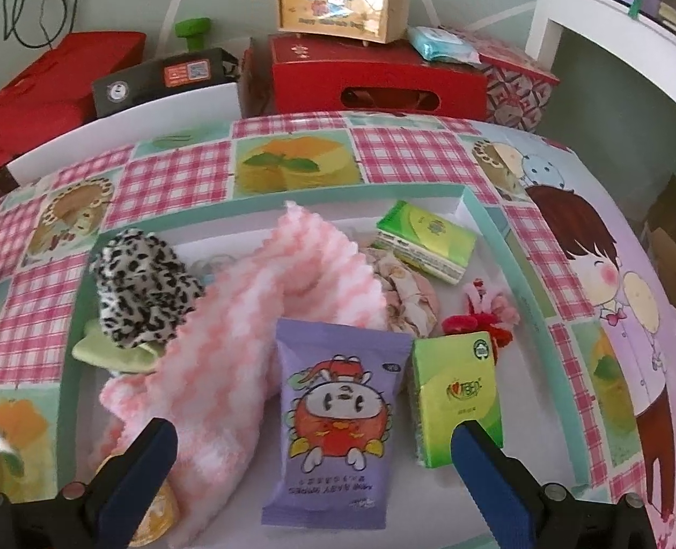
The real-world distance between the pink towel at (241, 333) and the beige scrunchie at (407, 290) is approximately 9.7 centimeters.
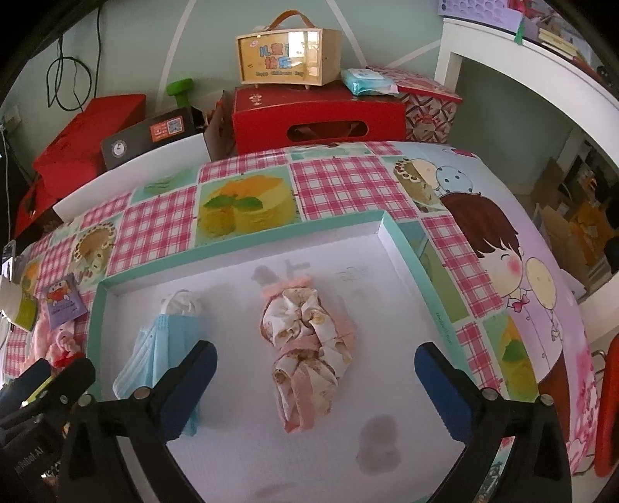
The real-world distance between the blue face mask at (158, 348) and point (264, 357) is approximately 7.8 centimeters.
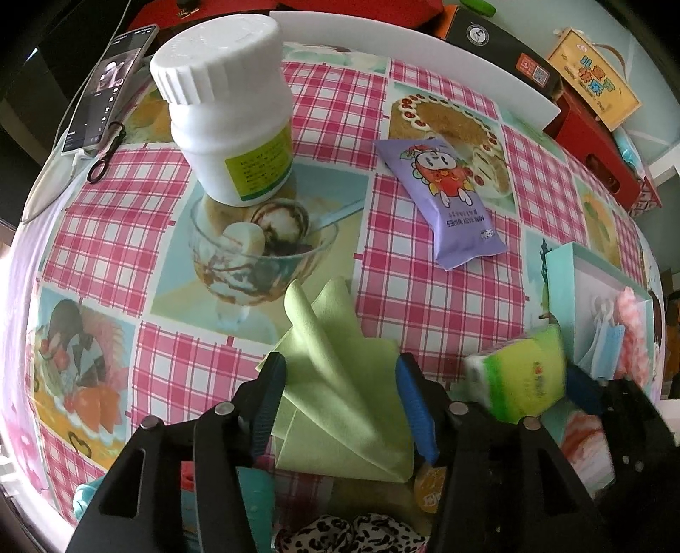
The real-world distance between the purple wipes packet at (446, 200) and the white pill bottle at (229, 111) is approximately 12.5 centimeters.
